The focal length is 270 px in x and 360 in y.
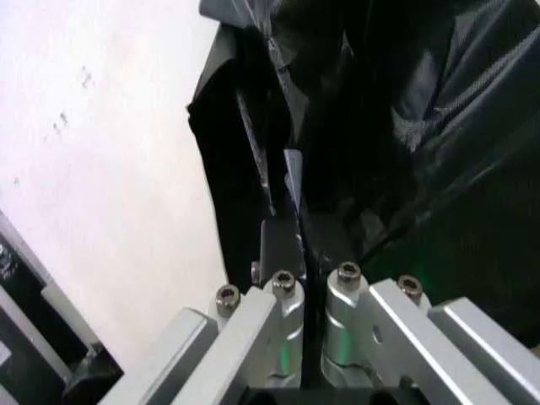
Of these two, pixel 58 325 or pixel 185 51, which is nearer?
pixel 185 51

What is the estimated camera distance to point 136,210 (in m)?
0.53

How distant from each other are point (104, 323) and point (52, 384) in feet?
1.81

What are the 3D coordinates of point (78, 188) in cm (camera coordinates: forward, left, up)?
(54.9, 38.2, 2.3)

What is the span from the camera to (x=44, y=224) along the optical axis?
0.62 m

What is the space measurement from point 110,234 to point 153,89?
0.899 ft

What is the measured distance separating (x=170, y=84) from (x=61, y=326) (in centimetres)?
108.8

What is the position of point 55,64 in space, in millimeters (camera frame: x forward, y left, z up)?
(463, 362, 178)

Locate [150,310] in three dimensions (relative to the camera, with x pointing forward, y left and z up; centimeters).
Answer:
(61.9, 26.5, -18.1)

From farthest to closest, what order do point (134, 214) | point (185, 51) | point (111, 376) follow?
point (111, 376) → point (134, 214) → point (185, 51)

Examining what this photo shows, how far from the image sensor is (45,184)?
0.57m

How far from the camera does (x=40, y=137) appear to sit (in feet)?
1.73

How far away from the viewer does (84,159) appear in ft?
1.70

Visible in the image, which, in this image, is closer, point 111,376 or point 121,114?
point 121,114

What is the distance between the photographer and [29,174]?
1.876 feet

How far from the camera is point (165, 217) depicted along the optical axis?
20.20 inches

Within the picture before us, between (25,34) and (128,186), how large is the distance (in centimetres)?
24.5

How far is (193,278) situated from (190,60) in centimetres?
31.1

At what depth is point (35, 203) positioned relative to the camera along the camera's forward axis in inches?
23.62

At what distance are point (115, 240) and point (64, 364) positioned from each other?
0.78 metres

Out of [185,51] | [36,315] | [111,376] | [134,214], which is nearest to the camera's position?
[185,51]

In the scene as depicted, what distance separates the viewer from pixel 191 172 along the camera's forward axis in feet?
1.52

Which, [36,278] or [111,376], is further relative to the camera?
[36,278]
